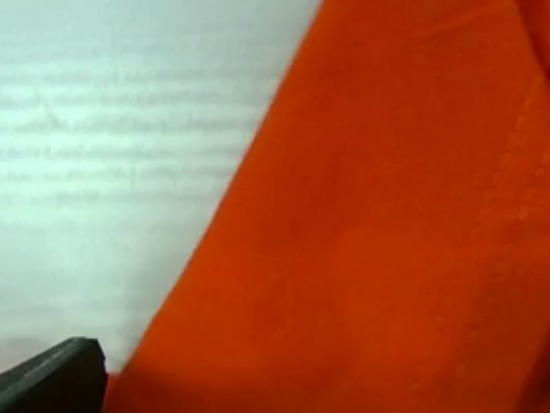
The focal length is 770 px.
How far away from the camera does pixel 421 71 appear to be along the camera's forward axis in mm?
140

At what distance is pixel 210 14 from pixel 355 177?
50 millimetres

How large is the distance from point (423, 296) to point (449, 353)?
0.01m

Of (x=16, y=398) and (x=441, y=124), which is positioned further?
(x=441, y=124)

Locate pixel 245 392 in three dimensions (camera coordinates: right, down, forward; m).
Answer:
(-0.005, 0.034, 0.139)

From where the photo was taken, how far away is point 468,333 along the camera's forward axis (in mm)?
134

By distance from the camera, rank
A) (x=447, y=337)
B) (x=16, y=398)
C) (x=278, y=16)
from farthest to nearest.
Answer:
(x=278, y=16), (x=447, y=337), (x=16, y=398)

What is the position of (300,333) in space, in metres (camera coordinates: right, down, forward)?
(0.005, 0.023, 0.138)

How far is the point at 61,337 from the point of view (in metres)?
0.17

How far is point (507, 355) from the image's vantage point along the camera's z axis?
133 mm

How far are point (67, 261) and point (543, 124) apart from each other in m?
0.10

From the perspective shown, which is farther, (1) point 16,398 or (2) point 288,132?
(2) point 288,132

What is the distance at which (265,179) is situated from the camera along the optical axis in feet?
0.47

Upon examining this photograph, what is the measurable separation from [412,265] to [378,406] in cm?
2.6

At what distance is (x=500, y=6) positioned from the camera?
0.453ft

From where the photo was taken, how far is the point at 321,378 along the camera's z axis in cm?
13.6

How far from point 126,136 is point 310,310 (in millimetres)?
58

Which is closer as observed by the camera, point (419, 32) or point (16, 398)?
point (16, 398)

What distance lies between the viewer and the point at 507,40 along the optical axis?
0.450 ft

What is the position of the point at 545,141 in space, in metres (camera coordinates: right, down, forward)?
(0.048, -0.011, 0.135)

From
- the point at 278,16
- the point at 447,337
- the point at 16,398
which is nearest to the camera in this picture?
the point at 16,398

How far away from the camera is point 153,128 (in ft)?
0.54

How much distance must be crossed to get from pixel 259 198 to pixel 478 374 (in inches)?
1.99
